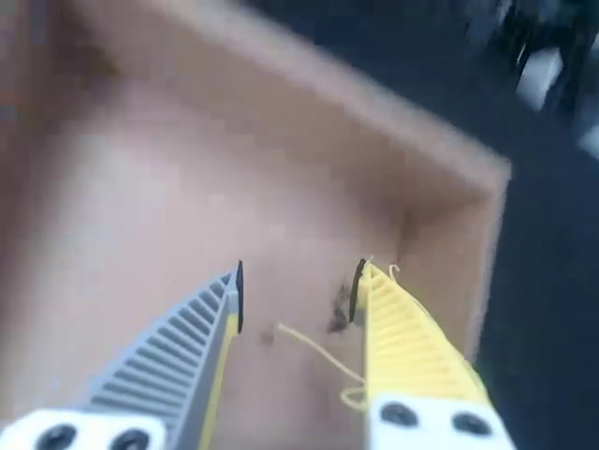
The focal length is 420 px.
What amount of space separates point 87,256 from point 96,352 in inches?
1.43

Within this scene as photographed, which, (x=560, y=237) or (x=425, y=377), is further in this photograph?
(x=560, y=237)

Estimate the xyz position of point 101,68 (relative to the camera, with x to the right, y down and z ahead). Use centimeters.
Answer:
(-7.7, -6.2, 17.7)

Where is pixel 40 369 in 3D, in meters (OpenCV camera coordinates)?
(-0.090, 0.055, 0.154)

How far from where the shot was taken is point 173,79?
0.581 feet

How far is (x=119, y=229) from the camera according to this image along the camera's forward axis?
0.172 m

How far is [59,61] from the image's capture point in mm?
164

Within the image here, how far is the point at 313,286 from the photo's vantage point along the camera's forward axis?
194 mm

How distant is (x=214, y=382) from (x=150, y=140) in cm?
11.6

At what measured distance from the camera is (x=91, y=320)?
0.534 feet

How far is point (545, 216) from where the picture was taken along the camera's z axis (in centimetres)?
22.4

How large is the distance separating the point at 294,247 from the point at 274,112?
60 millimetres

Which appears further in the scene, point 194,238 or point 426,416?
point 194,238

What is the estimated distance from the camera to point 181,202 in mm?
181

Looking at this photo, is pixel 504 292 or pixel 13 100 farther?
pixel 504 292

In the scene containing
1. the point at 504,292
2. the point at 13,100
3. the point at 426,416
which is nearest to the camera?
the point at 426,416

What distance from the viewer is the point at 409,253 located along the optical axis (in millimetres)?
205

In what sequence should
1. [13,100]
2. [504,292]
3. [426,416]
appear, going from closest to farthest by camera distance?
[426,416], [13,100], [504,292]

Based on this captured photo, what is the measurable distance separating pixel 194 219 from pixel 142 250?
0.024 meters

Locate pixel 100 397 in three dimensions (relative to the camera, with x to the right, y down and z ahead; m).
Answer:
(-0.035, 0.034, 0.080)

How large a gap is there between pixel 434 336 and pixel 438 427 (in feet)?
0.097

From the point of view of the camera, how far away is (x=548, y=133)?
0.234m
